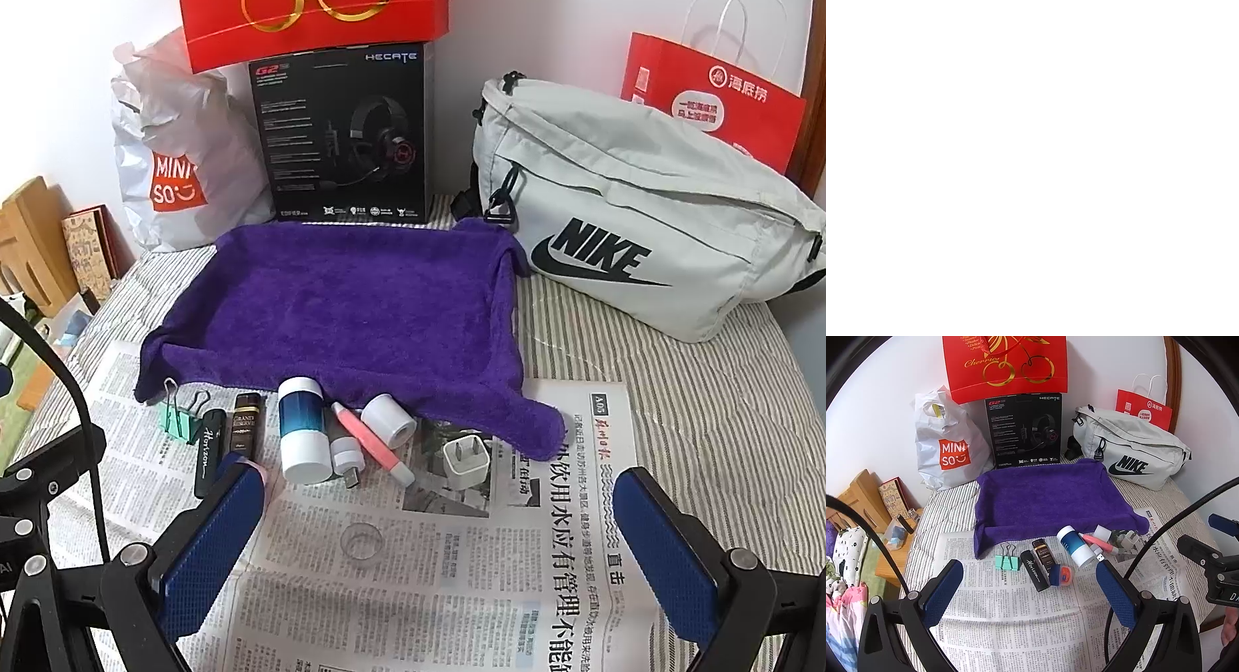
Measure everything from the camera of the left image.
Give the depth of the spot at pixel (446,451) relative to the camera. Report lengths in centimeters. ~29.3 cm.
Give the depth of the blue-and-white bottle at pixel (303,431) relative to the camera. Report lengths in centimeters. ~27.4 cm.
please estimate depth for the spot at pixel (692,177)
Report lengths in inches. ~11.9 in.
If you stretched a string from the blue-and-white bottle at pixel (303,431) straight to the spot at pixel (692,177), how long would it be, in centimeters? ~40.5 cm.
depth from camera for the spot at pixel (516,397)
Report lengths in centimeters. ~27.9 cm.
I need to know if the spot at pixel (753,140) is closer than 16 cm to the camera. No.
